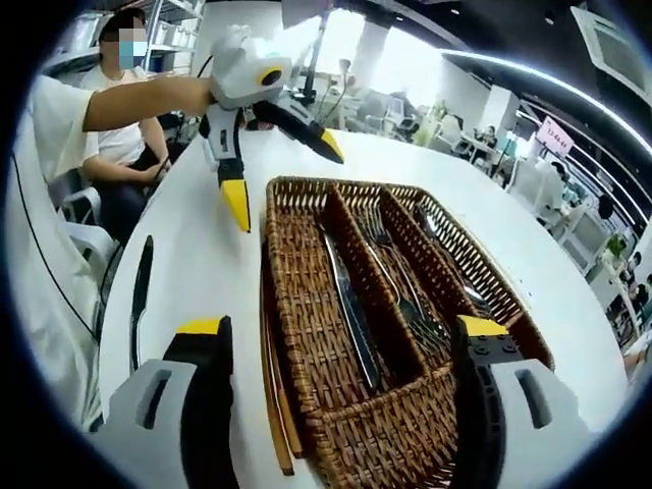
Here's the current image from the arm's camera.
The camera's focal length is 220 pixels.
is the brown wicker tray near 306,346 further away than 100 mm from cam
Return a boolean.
true
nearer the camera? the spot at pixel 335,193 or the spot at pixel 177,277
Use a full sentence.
For the spot at pixel 335,193 versus the spot at pixel 177,277, closer to the camera is the spot at pixel 177,277.
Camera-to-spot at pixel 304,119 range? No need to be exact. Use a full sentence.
Relative to the camera, the spot at pixel 304,119 sits at a depth of 240 mm.
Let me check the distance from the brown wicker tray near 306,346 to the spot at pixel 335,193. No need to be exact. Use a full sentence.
The spot at pixel 335,193 lies at a distance from the brown wicker tray near 306,346 of about 184 mm.
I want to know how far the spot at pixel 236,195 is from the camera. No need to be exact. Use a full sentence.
From the viewpoint of this photo, the spot at pixel 236,195 is 173 mm away.
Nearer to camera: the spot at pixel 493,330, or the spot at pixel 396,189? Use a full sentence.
In the comparison between the spot at pixel 493,330 and the spot at pixel 396,189, the closer to the camera is the spot at pixel 493,330.
